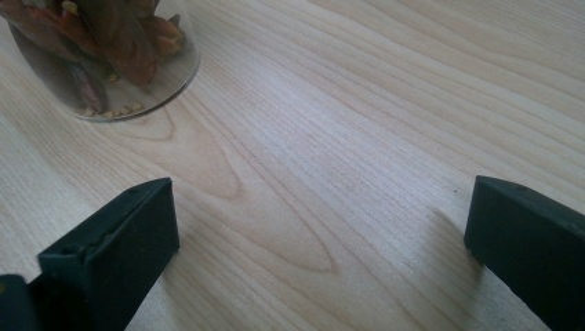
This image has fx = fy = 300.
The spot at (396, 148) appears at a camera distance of 111 mm.
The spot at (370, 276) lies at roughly 91 mm from the camera.
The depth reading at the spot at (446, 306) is 87 mm.
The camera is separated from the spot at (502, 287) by 89 mm.
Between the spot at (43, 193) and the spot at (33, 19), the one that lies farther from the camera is the spot at (43, 193).
